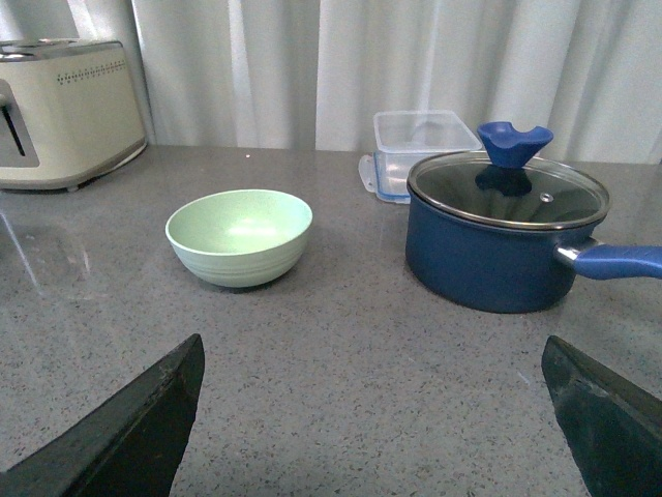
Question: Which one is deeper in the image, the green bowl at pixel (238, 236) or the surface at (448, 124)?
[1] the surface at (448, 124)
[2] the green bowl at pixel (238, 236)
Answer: [1]

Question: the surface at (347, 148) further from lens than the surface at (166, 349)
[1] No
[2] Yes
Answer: [2]

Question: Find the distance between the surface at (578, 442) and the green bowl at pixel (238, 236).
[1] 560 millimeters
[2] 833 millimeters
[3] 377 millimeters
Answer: [3]

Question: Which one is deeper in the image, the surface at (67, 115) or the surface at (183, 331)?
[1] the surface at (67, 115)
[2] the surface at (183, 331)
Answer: [1]

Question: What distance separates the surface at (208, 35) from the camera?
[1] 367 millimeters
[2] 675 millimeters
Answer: [2]

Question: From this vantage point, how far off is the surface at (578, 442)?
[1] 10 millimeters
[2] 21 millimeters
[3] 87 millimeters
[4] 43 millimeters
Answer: [3]

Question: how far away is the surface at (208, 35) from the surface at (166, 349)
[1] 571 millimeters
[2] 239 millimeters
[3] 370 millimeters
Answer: [1]

